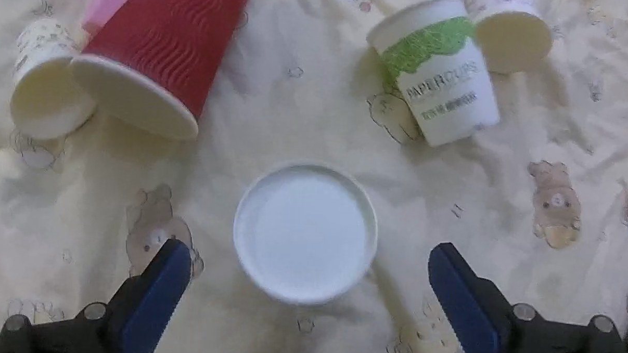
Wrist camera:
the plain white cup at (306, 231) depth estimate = 0.115 m
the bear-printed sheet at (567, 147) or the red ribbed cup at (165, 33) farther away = the bear-printed sheet
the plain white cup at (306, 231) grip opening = 0.053 m
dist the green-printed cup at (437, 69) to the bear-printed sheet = 0.161 m
